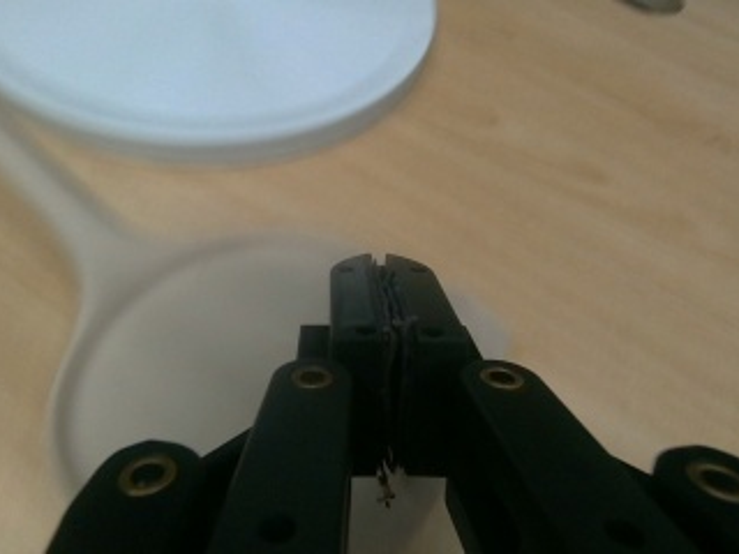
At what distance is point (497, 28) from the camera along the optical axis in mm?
256

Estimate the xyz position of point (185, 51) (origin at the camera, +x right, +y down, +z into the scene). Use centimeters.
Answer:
(-7.2, -8.8, 19.1)

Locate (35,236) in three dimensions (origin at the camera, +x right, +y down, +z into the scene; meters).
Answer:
(-0.104, -0.013, 0.147)

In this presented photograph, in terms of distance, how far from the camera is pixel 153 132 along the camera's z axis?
0.532 feet

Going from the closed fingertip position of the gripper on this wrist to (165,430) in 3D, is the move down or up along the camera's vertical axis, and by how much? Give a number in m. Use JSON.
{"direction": "down", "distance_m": 0.028}

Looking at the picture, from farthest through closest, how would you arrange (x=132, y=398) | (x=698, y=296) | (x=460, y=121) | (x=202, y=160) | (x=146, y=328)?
(x=460, y=121) → (x=698, y=296) → (x=202, y=160) → (x=146, y=328) → (x=132, y=398)

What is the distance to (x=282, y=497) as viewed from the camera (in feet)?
0.166

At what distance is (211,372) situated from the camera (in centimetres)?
12.6

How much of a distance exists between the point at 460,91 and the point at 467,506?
0.629 feet

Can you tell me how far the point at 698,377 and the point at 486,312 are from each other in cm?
7.3

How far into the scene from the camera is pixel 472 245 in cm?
18.2

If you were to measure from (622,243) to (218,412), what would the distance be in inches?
6.29

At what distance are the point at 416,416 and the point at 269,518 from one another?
38 millimetres

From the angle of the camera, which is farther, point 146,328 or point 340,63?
point 340,63

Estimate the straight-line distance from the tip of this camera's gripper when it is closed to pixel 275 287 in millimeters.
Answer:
48

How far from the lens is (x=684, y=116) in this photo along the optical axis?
24.8 cm

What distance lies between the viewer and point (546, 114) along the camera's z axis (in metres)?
0.228

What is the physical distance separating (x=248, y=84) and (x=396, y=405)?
5.87 inches

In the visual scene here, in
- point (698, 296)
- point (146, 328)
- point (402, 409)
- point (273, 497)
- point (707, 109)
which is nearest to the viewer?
point (273, 497)

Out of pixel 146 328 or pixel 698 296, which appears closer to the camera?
pixel 146 328

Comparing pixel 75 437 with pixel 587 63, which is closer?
pixel 75 437

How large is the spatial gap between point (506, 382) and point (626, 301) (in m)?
0.130

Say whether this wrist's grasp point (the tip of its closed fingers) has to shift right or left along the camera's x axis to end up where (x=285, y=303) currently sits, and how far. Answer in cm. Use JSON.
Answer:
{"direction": "left", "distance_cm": 2.4}

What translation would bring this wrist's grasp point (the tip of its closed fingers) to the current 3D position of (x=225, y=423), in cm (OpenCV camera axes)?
(-3.3, 2.8, 0.2)

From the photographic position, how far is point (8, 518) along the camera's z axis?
111 mm

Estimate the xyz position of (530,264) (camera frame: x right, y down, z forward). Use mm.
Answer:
(56, -4, 183)

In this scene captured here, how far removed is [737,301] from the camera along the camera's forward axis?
0.636ft
